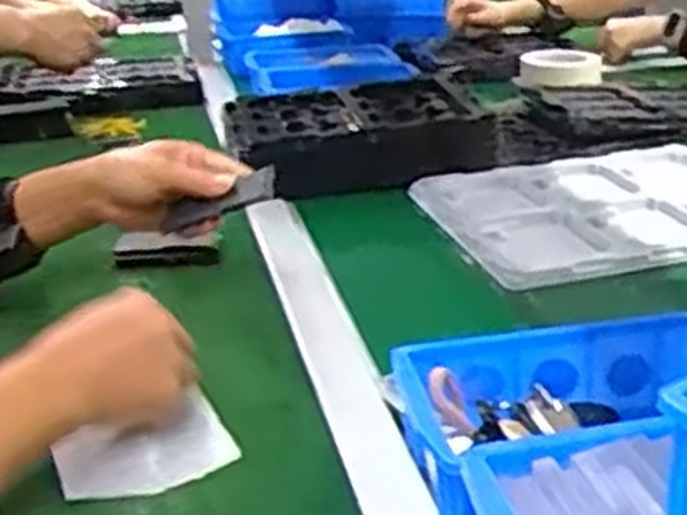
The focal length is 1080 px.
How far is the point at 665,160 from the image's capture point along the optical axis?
119.9 cm

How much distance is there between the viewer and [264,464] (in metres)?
0.67

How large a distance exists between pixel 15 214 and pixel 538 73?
93.8 centimetres

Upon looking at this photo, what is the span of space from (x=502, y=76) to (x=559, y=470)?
4.090 feet

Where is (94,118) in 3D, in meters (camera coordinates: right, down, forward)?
(-0.338, -0.190, 1.514)

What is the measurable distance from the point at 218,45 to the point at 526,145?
0.84 m

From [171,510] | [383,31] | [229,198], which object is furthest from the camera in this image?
[383,31]

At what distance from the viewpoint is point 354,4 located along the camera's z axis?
1.90 meters

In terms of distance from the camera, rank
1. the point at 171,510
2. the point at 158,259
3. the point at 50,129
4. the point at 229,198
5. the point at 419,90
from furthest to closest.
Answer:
1. the point at 50,129
2. the point at 419,90
3. the point at 158,259
4. the point at 229,198
5. the point at 171,510

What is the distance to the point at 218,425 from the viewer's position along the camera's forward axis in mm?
701

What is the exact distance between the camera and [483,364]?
25.68 inches

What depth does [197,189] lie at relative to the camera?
869 mm

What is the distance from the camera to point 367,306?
3.912 feet

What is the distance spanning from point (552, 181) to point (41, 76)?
31.31 inches

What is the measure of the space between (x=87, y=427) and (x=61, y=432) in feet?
0.05

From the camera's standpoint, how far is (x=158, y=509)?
62.4 cm

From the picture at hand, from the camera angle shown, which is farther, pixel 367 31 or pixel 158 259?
pixel 367 31

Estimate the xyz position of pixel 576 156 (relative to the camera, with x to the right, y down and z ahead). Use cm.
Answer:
(26.6, -11.5, 121.8)

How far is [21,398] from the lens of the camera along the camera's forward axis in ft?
2.09

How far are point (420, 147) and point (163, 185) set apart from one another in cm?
41.4

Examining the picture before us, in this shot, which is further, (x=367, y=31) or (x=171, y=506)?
(x=367, y=31)

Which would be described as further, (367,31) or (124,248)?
(367,31)

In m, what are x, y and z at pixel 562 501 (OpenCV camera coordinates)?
(0.096, 0.107, 0.472)
